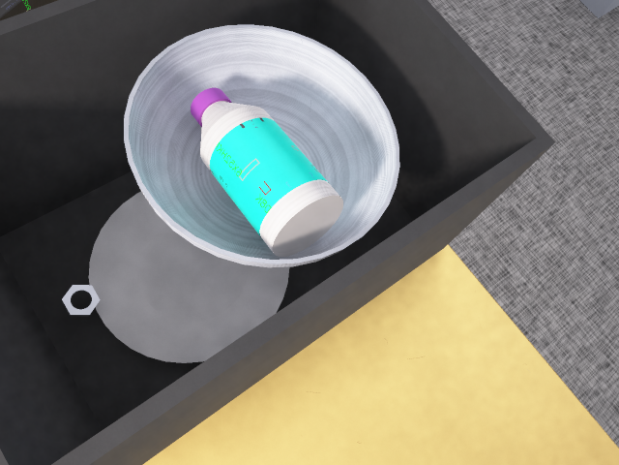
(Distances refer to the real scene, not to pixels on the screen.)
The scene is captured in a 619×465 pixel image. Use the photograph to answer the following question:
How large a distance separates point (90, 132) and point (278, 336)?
0.277m

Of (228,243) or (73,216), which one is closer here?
(228,243)

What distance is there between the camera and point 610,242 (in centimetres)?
163.4

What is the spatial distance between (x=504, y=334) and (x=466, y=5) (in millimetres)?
1765

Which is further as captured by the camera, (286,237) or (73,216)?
(73,216)

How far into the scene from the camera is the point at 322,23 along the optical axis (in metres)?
0.508

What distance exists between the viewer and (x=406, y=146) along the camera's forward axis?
495 mm

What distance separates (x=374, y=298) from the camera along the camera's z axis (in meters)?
0.525

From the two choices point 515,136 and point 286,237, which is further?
point 515,136

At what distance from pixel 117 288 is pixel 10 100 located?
0.605 feet

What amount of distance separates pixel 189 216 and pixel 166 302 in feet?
0.493

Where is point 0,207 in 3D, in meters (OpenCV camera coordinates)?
(-0.270, -0.022, 0.467)

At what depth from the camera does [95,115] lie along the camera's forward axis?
1.445 ft

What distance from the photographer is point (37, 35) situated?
1.131 feet

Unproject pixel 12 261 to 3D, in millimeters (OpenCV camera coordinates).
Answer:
(-276, 27, 495)

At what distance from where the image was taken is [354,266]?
30.1cm

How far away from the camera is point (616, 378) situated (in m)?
1.468
